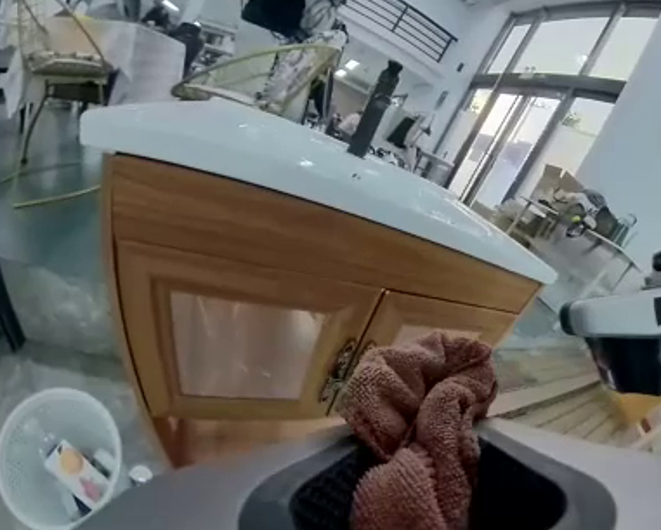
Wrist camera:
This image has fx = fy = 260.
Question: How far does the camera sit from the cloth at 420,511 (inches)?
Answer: 2.4 in

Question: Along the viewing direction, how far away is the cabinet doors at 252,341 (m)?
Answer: 0.321 m

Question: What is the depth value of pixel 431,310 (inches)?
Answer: 13.1 in

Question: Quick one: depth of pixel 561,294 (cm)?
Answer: 168.7 cm

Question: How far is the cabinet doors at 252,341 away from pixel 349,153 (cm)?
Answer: 40.5 cm

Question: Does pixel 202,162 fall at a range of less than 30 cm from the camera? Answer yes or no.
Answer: yes

